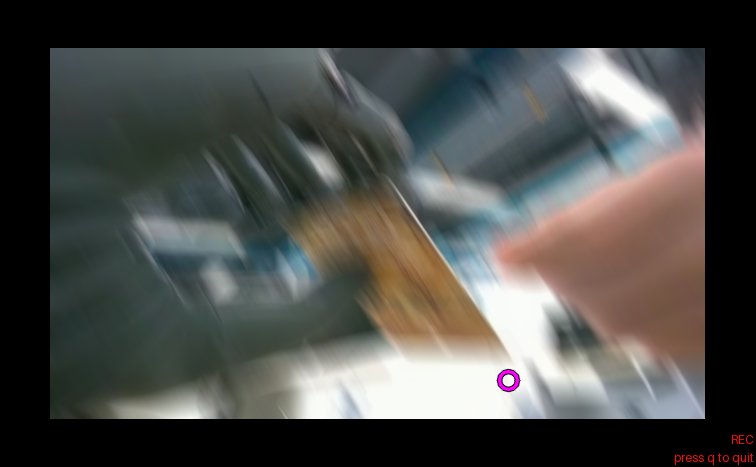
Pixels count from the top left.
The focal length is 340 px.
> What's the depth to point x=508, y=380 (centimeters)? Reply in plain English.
Around 48.7 centimeters.
